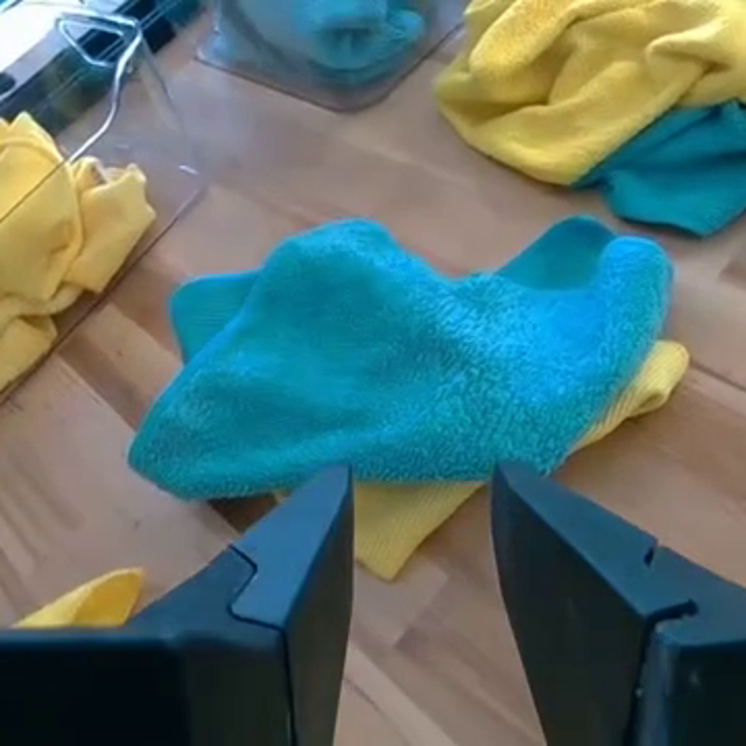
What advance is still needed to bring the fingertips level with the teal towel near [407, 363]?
Roughly 6.2 in ahead of the tips.
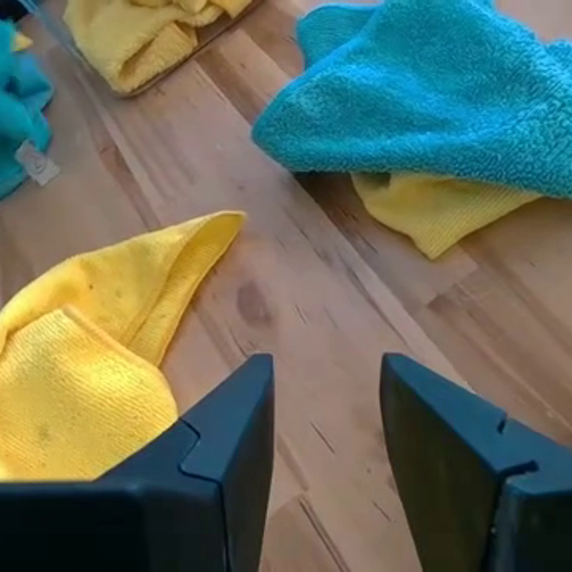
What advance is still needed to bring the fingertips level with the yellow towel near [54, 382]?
Roughly 5.1 in ahead of the tips.
